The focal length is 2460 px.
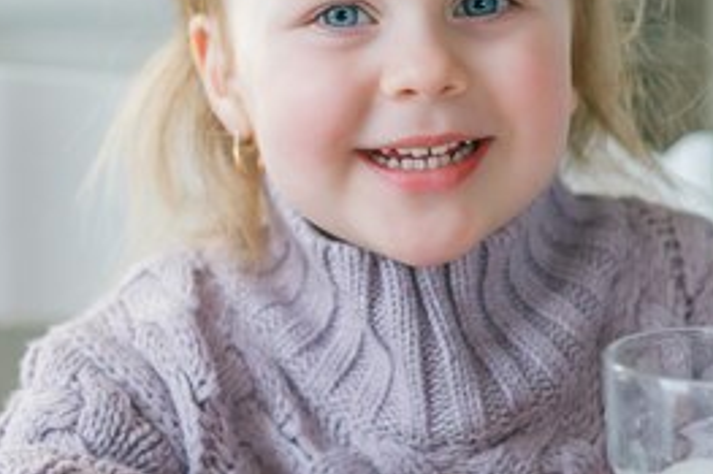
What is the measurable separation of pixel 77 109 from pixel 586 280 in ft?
1.17

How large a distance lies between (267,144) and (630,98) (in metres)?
0.28

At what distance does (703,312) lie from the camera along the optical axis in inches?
43.7

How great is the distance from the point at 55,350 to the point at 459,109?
0.20 meters

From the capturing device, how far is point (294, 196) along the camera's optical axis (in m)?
1.01

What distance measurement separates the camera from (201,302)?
42.1 inches

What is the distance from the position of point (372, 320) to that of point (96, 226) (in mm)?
316

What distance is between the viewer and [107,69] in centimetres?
350

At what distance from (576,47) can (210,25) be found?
181 mm

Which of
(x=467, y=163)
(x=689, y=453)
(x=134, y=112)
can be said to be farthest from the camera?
(x=134, y=112)

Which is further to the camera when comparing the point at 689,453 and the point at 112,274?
the point at 112,274

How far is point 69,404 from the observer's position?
0.99 meters

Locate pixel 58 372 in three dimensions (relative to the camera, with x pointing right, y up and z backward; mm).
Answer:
(-123, -56, -1011)

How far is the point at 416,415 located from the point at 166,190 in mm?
203

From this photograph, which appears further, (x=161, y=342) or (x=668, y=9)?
(x=668, y=9)

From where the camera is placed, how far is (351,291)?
41.6 inches

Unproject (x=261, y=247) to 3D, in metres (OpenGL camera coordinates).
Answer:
(-0.04, 0.00, -1.10)

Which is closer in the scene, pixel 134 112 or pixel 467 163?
pixel 467 163

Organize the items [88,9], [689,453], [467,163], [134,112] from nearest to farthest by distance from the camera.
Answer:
[689,453] < [467,163] < [134,112] < [88,9]

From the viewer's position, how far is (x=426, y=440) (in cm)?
105

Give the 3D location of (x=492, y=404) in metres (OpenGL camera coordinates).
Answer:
(0.06, -0.07, -1.06)

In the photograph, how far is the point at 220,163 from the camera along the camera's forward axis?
1.17m

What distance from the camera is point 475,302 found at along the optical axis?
107 cm
